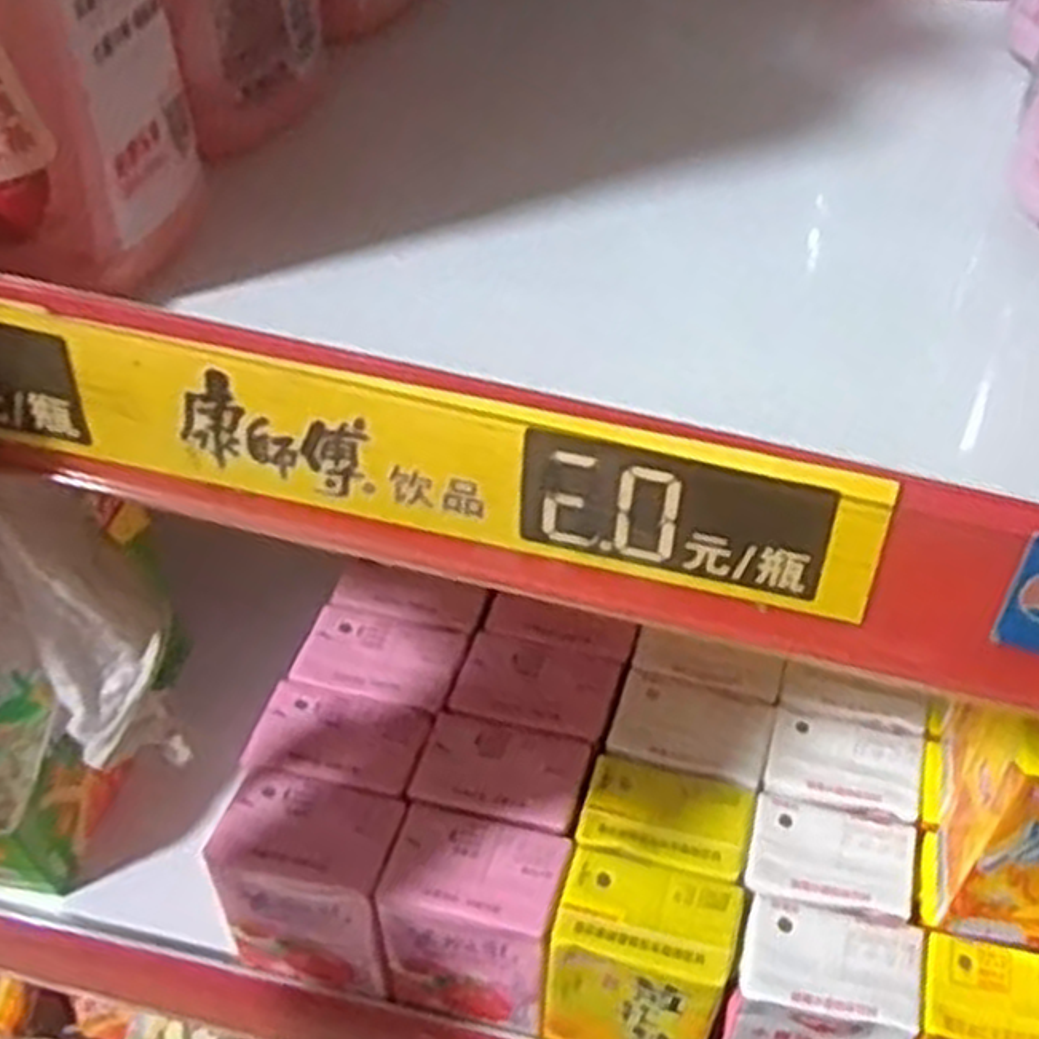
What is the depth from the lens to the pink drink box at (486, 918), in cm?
46.7
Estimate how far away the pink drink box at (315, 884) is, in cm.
46.8
